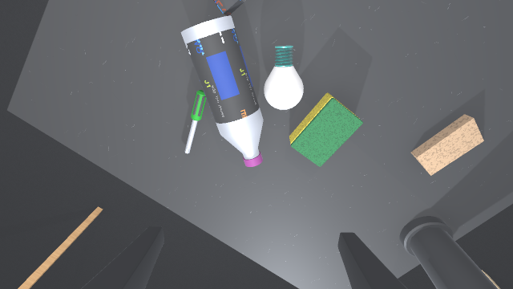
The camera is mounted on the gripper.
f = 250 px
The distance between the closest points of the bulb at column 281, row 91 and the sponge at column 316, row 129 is 3.2 centimetres.
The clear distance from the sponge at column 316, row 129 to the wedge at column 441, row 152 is 12.2 centimetres.
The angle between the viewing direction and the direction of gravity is 24°.
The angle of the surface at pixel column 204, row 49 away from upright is 81°.
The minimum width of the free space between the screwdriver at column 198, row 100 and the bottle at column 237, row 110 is 1.1 centimetres.
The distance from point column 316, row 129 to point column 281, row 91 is 8.3 centimetres.
